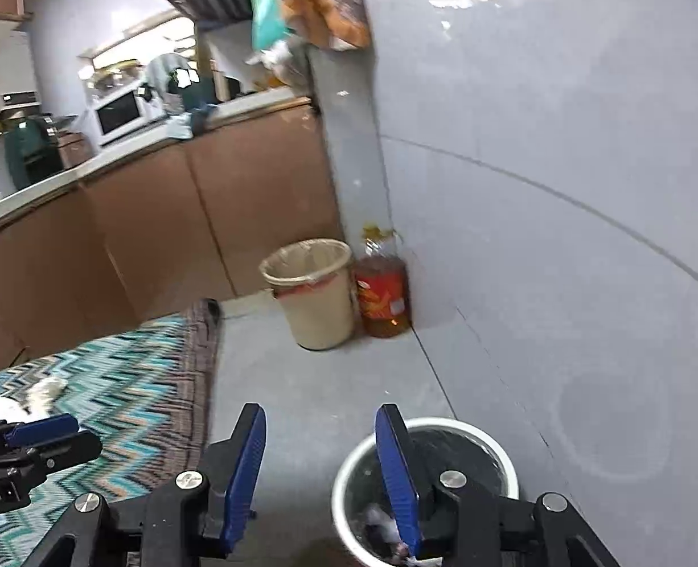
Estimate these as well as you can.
Question: How far from pixel (341, 480) is pixel (150, 74)? In centimeters, please. Answer in JSON.
Answer: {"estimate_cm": 155.9}

Question: Please report the distance between the lens and pixel (150, 74). In centimeters, please. Answer in JSON.
Answer: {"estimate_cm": 109.7}

Question: What distance is pixel (58, 315) from the camera at? In centimeters, please. Answer in JSON.
Answer: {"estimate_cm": 78.3}

Question: Pixel (497, 414) from pixel (319, 144), distance? In centimeters, please. Answer in JSON.
Answer: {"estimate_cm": 96.3}

Question: Please determine how far apart pixel (58, 315) and pixel (406, 286) are. In centimeters, please. Answer in JSON.
Answer: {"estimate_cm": 107.8}

Question: Pixel (341, 480) or pixel (406, 286), which one's closer? Answer in JSON.
Answer: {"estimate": "pixel (341, 480)"}

Question: Estimate the camera's range to pixel (319, 144). In centimeters, please. Answer in JSON.
Answer: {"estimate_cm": 111.5}

Question: What depth does the camera see pixel (497, 414) at? In centimeters, please. Answer in JSON.
Answer: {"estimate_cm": 54.1}

